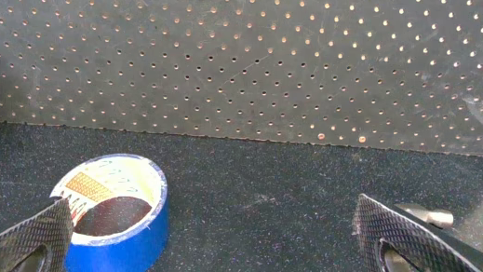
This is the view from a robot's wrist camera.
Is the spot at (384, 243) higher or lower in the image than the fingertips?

lower

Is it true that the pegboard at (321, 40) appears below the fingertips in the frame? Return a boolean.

false

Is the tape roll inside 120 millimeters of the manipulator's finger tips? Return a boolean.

false

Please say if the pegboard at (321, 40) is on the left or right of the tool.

right

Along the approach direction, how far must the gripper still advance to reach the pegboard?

roughly 253 millimeters

